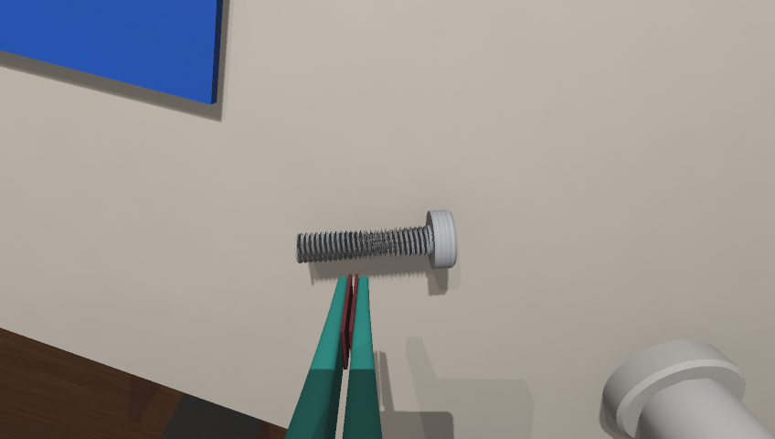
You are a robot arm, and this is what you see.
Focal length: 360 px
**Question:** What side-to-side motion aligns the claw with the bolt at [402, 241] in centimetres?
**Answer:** right by 1.9 cm

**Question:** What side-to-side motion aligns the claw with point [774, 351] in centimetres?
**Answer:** right by 29.6 cm

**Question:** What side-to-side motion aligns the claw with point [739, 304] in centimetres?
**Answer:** right by 24.7 cm

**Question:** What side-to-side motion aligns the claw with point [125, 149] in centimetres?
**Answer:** left by 11.5 cm

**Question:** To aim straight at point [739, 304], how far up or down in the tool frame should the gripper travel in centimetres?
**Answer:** down by 8.5 cm

